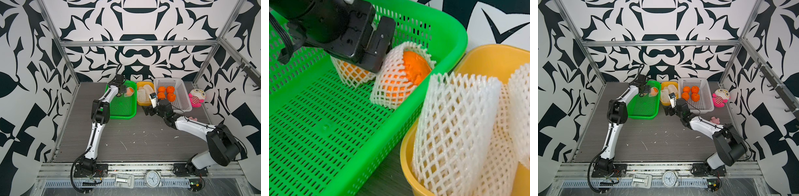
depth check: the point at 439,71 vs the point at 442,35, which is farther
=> point at 442,35
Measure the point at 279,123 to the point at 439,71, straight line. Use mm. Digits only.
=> 241
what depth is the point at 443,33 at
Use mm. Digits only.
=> 340
